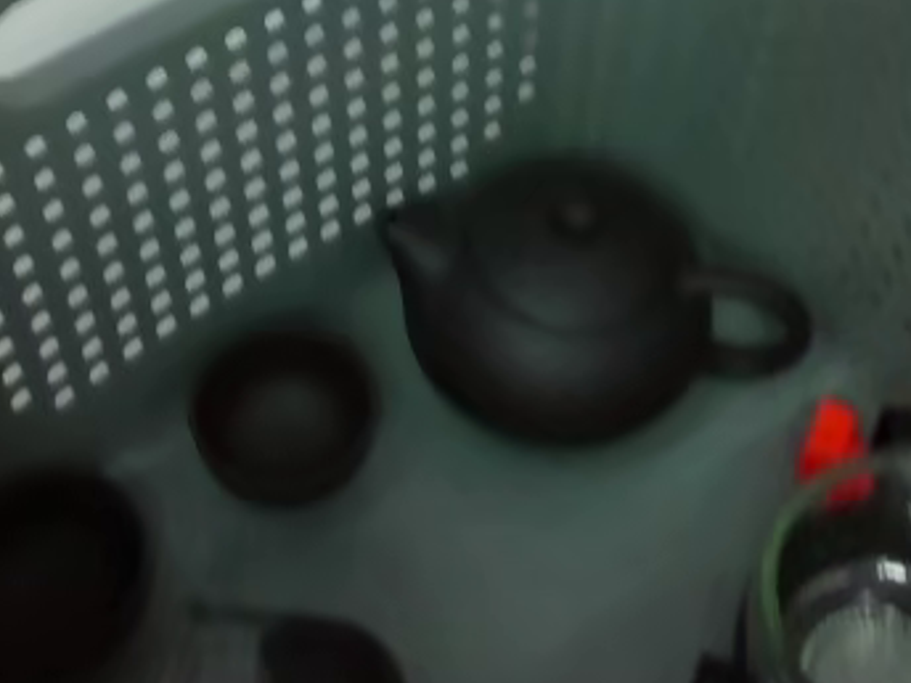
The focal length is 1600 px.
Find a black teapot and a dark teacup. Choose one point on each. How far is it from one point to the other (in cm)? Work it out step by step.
Black teapot: at (562, 318), depth: about 38.1 cm
Dark teacup: at (279, 414), depth: about 40.5 cm
Difference across the image: about 7.5 cm
Depth difference = 40.5 - 38.1 = 2.4 cm
Distance = sqrt(difference across the image^2 + depth difference^2) = sqrt(7.5^2 + 2.4^2) = 7.9 cm
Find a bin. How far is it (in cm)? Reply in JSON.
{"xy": [250, 120], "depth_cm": 36.7}
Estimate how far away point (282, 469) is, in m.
0.395
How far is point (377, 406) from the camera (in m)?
0.407
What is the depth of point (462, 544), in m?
0.395
